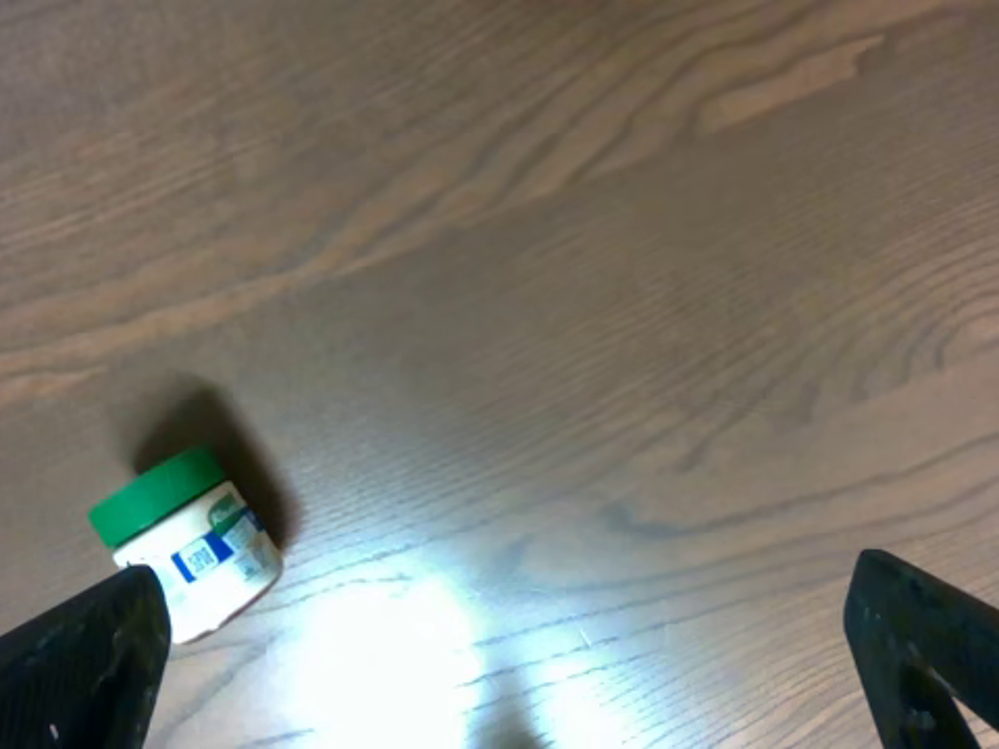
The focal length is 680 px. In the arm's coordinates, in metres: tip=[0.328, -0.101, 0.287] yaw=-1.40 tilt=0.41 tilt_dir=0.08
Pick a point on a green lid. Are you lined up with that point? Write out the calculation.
Green lid: at (121, 517)
Spot straight below the gripper: (476, 421)
Error right in the image: about -0.172 m
Error up in the image: about -0.041 m
Image right, in the arm's axes = (cos(yaw), sin(yaw)) = (cos(-1.40), sin(-1.40)) = (0.170, -0.985)
Image up, in the arm's axes = (-sin(yaw), cos(yaw)) = (0.985, 0.170)
Move = error right * image right + error up * image up = -0.172 * (0.170, -0.985) + (-0.041) * (0.985, 0.170) = (-0.070, 0.162) m
New position = tip + move = (0.328, -0.101) + (-0.070, 0.162) = (0.258, 0.061) m
Distance to move = sqrt((-0.070)^2 + 0.162^2) = 0.176 m
Lined up (within 0.02 m)? 0.176 >= 0.02, so no
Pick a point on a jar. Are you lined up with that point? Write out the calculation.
Jar: at (177, 527)
Spot straight below the gripper: (476, 421)
Error right in the image: about -0.143 m
Error up in the image: about -0.046 m
Image right, in the arm's axes = (cos(yaw), sin(yaw)) = (cos(-1.40), sin(-1.40)) = (0.170, -0.985)
Image up, in the arm's axes = (-sin(yaw), cos(yaw)) = (0.985, 0.170)
Move = error right * image right + error up * image up = -0.143 * (0.170, -0.985) + (-0.046) * (0.985, 0.170) = (-0.070, 0.133) m
New position = tip + move = (0.328, -0.101) + (-0.070, 0.133) = (0.258, 0.032) m
Distance to move = sqrt((-0.070)^2 + 0.133^2) = 0.150 m
Lined up (within 0.02 m)? 0.150 >= 0.02, so no
